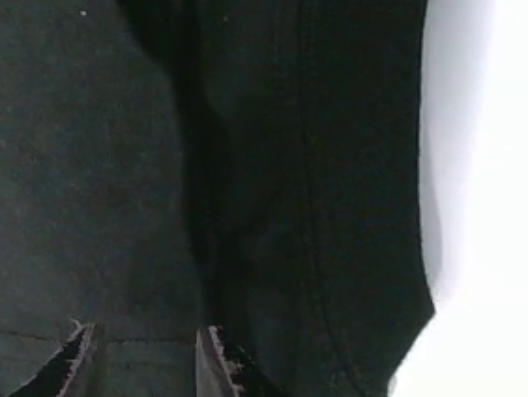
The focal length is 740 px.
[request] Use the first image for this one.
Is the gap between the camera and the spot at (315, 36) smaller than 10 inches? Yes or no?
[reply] yes
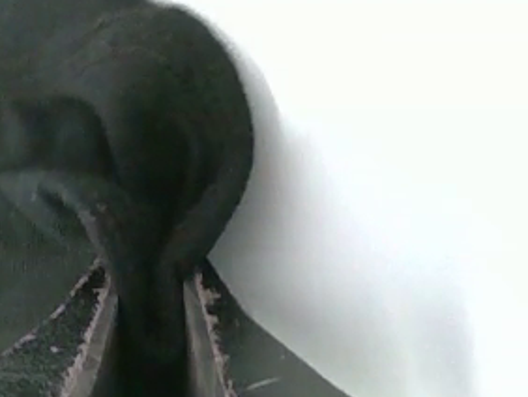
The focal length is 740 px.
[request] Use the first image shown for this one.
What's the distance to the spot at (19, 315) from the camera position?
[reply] I'd estimate 7.1 inches.
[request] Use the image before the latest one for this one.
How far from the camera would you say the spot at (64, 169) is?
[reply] 6.2 inches or so.
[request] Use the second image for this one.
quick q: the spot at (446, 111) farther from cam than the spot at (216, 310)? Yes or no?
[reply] yes
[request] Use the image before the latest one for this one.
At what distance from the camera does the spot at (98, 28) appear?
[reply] Approximately 5.6 inches.
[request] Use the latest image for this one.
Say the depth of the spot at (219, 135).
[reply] Looks like 6.7 inches.
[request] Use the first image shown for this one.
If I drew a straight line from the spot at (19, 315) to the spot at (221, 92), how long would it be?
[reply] 3.1 inches or so.
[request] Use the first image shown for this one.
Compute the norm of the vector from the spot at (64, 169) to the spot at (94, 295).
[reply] It's about 1.2 inches.
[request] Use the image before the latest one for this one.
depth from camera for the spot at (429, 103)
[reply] The spot at (429, 103) sits about 6.1 inches away.
